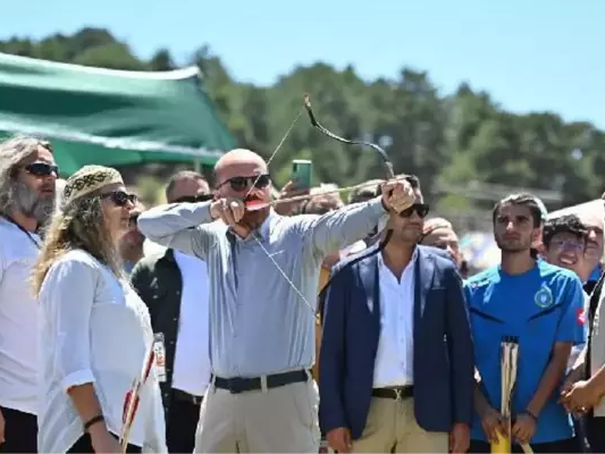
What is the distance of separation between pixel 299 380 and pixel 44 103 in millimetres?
4709

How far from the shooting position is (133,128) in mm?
13992

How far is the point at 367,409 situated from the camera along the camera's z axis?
381 inches

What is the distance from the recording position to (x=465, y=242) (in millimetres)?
33944

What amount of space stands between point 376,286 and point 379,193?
778mm

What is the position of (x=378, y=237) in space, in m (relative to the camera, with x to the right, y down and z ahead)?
(0.39, 0.05, 10.54)

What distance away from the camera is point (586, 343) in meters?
9.91

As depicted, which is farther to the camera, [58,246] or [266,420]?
[266,420]

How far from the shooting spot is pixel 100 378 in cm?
726

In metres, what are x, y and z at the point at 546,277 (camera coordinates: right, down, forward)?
(1.21, 0.25, 10.30)

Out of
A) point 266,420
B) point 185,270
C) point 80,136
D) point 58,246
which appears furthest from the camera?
point 80,136

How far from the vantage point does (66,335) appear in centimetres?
714

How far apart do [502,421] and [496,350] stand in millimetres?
444

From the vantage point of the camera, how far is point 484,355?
33.6ft

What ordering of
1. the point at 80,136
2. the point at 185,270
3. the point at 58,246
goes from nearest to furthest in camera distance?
the point at 58,246 → the point at 185,270 → the point at 80,136

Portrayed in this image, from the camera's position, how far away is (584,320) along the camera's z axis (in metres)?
10.2

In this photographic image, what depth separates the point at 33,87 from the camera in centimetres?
1323

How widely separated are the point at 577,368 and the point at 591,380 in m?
0.96

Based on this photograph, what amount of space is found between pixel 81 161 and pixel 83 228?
19.1 feet

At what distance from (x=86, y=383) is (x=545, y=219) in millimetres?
4295

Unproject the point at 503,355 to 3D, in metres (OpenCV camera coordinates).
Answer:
(0.97, 0.62, 9.98)

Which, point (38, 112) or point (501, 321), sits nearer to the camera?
point (501, 321)

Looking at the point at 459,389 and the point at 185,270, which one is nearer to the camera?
the point at 459,389
